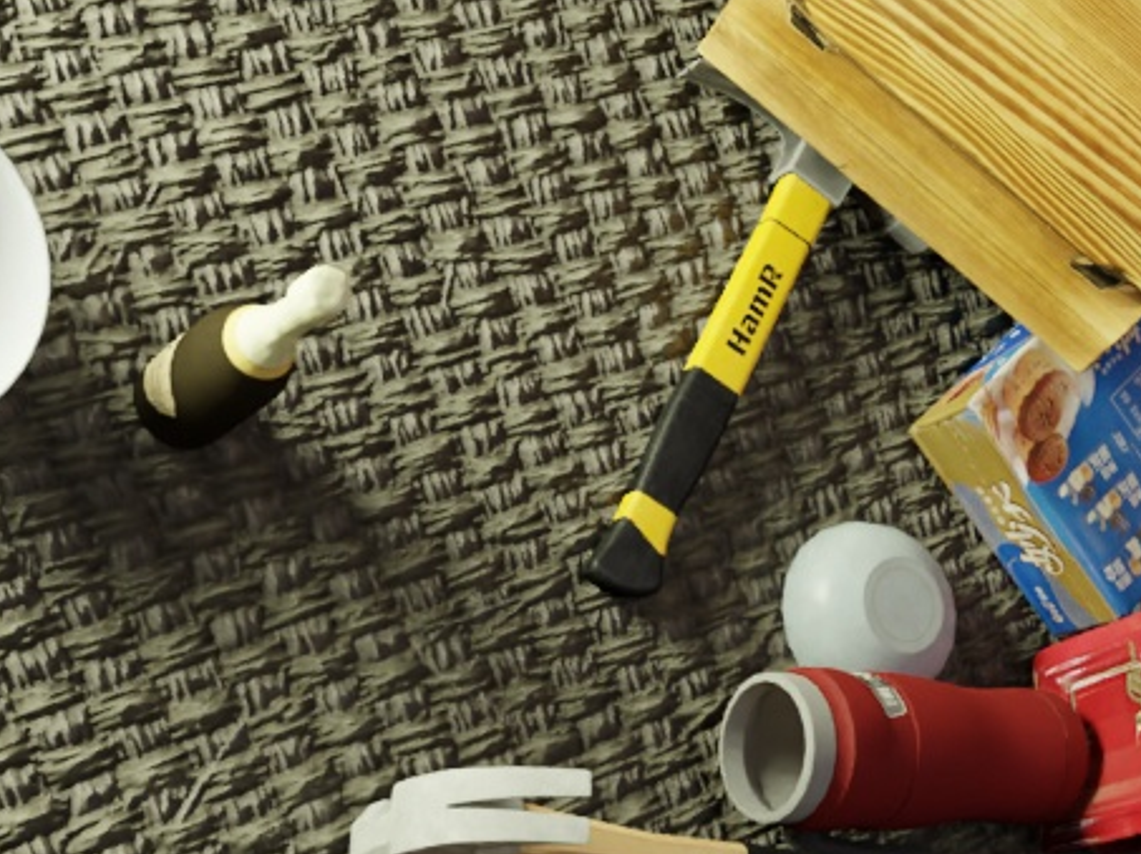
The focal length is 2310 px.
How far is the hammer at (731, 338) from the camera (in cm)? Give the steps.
Opposite edges: (820, 151), (620, 596)
Actual size across the view ≈ 26.0 cm
Size in the image = √((820 - 620)² + (596 - 151)²) = 488 px
Distance = focal length × actual size / size in the image = 2310 × 26.0 / 488 = 123.1 cm
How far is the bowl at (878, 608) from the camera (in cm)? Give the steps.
Opposite edges: (780, 603), (955, 604)
Actual size across the view ≈ 9.6 cm
Size in the image = √((955 - 780)² + (604 - 603)²) = 175 px
Distance = focal length × actual size / size in the image = 2310 × 9.6 / 175 = 126.7 cm
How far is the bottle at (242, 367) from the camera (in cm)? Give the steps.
Opposite edges: (145, 428), (348, 275)
Actual size across the view ≈ 10.9 cm
Size in the image = √((348 - 145)² + (428 - 275)²) = 254 px
Distance = focal length × actual size / size in the image = 2310 × 10.9 / 254 = 99.1 cm
